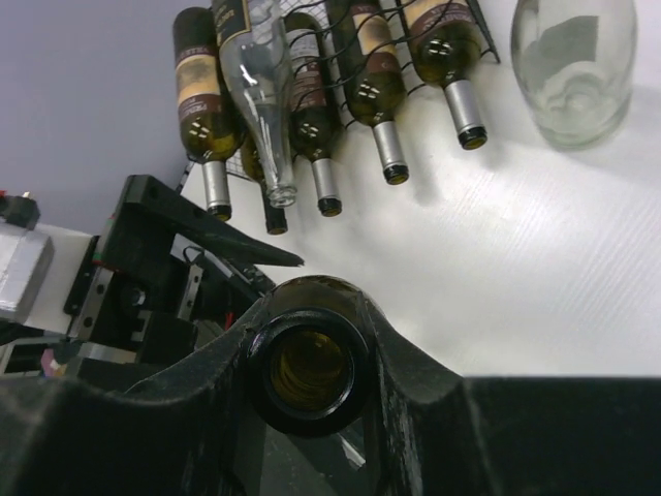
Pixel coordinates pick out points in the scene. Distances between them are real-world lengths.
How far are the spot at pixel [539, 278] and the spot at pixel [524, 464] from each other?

42.5 cm

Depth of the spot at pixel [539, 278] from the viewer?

41.0 cm

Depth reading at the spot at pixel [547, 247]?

40.9 cm

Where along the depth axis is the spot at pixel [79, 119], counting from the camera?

64.5 cm

